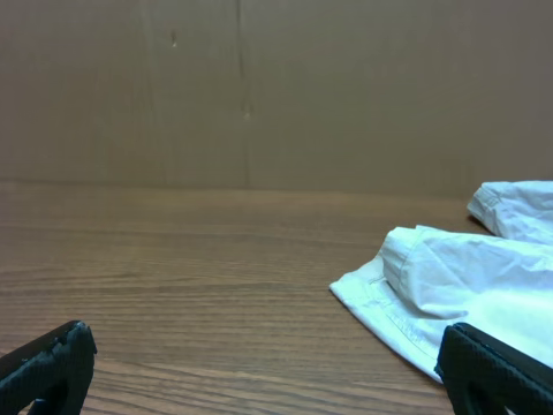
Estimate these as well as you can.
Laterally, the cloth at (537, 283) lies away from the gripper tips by 24.5 centimeters to the right.
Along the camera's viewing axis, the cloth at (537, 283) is 33.6 centimeters out.
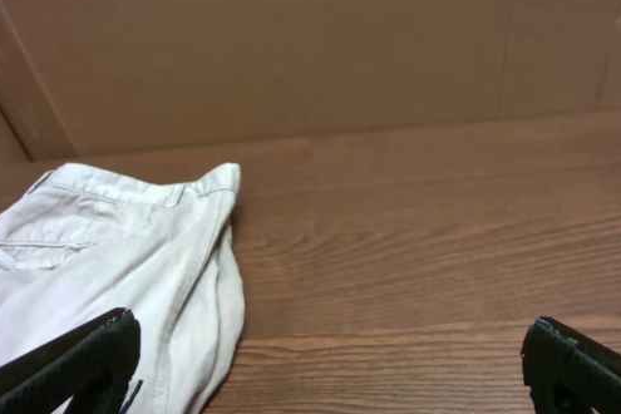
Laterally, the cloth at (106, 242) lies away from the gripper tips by 18.7 centimeters to the left.
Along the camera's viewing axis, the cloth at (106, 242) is 33.1 centimeters out.
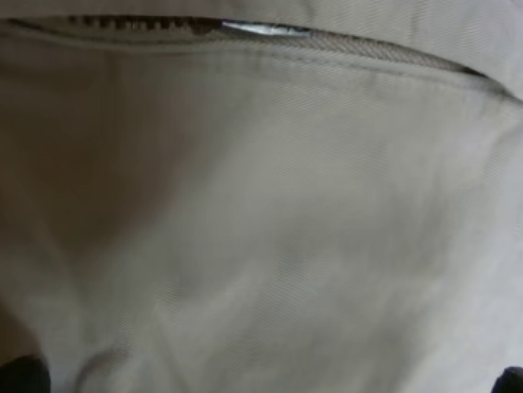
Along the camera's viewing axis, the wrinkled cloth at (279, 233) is 11.6 centimeters out.
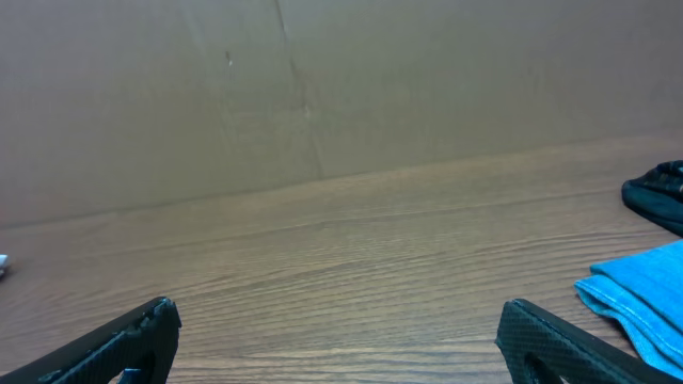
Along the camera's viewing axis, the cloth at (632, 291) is 26.8 centimeters out.
